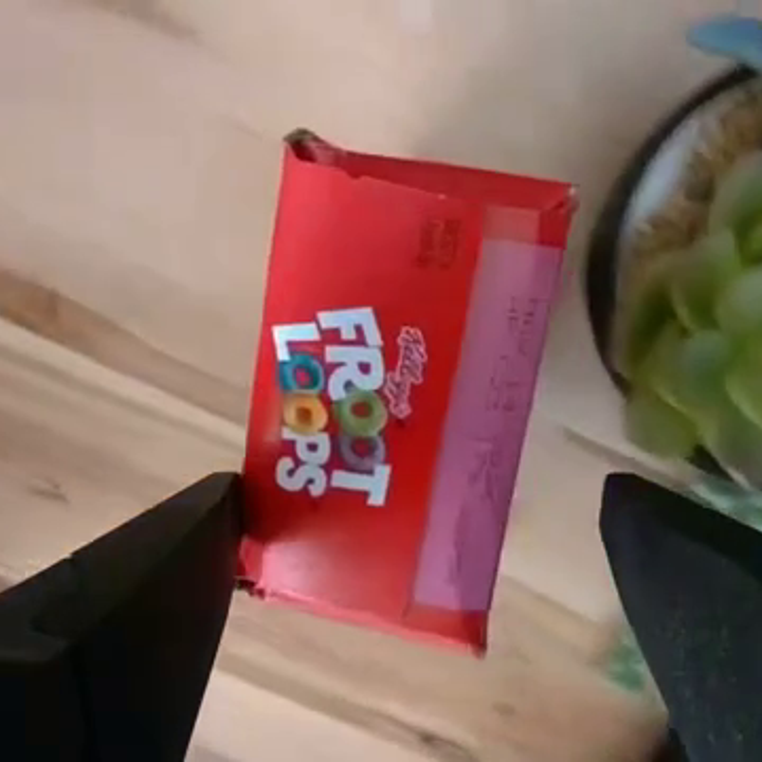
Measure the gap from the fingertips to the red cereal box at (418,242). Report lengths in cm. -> 4.1
